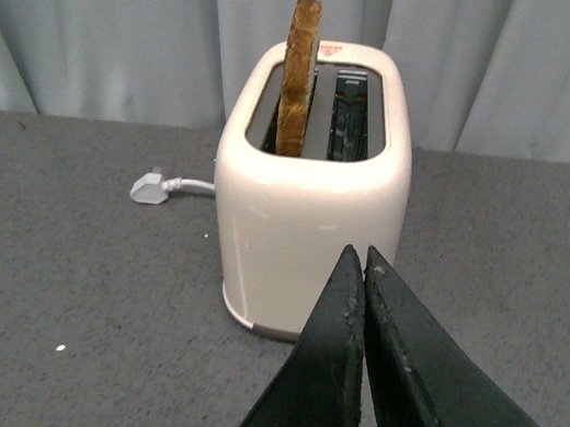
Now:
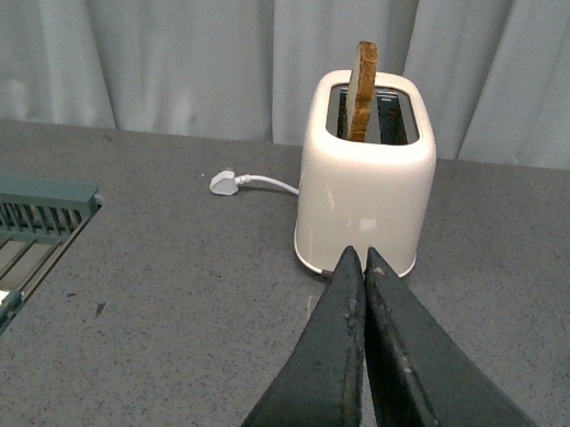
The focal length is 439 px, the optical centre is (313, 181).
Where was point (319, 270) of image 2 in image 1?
[250, 325]
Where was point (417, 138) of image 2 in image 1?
[382, 147]
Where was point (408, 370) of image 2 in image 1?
on the gripper
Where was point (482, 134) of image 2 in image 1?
[486, 121]
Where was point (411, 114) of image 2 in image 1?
[380, 107]
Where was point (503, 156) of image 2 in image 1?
[512, 148]
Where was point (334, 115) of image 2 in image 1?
[268, 112]
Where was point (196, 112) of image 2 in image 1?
[131, 92]
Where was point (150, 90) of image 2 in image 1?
[72, 65]
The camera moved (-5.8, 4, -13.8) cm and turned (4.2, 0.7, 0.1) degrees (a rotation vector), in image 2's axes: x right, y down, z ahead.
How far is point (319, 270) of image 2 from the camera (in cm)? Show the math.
Same point in image 1: (250, 325)
Lens distortion: small
Without the rotation = (250, 325) rotated by (-4.2, -0.7, -0.1) degrees = (243, 362)
Parallax in y = 362 - 270 = 92 px
Pixels from centre = 362 - 181 = 181 px
Depth = (focal length · move down - pixels from centre · move ahead) / parallax = (439 · 4 - 181 · (-13.8)) / 92 = (1756 - (-2497.8)) / 92 = 4253.8 / 92 = 46.2 cm
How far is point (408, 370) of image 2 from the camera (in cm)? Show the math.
Same point in image 1: it moves with the camera, so can't triangulate
Estimated depth ≈ 6.5 cm
